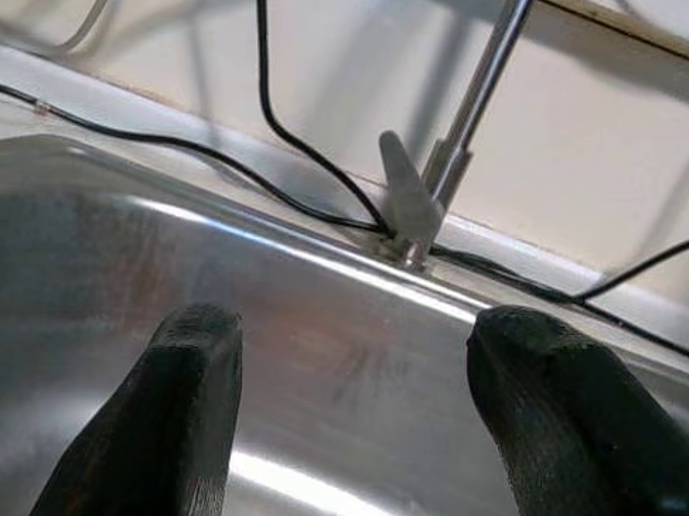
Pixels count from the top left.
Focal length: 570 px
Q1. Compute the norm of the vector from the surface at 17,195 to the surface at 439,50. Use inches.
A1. My estimate is 12.4 inches.

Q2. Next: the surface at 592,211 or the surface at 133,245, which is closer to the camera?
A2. The surface at 133,245 sits closer.

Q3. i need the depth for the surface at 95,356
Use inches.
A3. 15.1 inches or so.

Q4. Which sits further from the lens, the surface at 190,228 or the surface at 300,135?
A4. The surface at 300,135 is farther.

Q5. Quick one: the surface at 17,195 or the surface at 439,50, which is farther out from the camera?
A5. The surface at 439,50 is the more distant one.

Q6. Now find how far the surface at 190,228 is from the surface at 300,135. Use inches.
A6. My estimate is 5.6 inches.

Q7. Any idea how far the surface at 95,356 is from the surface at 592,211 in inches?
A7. It comes to 15.7 inches.

